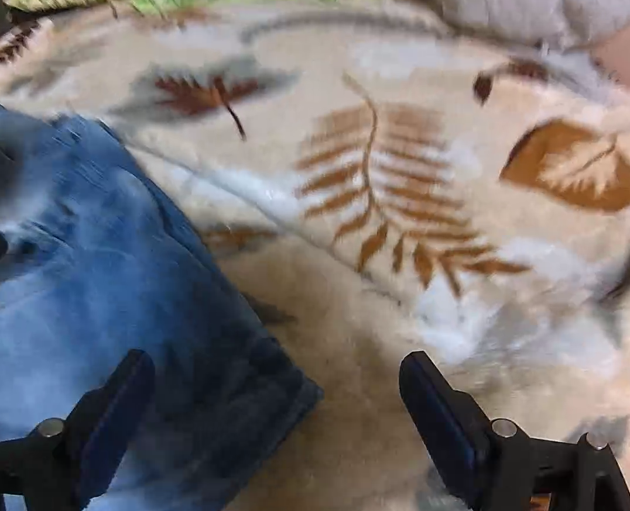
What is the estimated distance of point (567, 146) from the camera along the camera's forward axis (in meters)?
0.236

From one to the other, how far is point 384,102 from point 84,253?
22.9cm

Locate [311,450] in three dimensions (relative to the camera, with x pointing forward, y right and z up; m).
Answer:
(0.137, 0.000, -0.082)

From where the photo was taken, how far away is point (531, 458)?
0.203ft

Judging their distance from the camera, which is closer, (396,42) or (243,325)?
(243,325)

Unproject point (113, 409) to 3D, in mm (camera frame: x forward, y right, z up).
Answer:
(74, -50, -39)

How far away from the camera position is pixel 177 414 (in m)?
0.129

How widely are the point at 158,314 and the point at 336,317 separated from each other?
0.271ft

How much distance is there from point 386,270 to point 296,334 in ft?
0.186

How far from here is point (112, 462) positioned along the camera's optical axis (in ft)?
0.228

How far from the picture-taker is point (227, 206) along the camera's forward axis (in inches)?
8.08

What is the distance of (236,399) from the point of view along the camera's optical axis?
0.138 metres

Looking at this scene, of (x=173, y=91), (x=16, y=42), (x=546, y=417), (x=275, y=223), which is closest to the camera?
(x=546, y=417)

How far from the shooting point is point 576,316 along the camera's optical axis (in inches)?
5.34

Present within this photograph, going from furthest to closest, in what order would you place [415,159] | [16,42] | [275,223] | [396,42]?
[16,42]
[396,42]
[415,159]
[275,223]

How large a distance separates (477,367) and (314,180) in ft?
0.458

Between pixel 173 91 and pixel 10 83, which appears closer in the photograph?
pixel 173 91

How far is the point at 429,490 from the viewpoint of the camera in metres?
0.118

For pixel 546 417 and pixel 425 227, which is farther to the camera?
pixel 425 227

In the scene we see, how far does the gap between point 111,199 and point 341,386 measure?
150 mm

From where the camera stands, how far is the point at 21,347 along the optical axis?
13.6cm

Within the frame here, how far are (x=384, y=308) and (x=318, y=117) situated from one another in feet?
0.477

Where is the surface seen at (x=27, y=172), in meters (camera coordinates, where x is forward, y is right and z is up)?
(0.174, -0.185, 0.055)
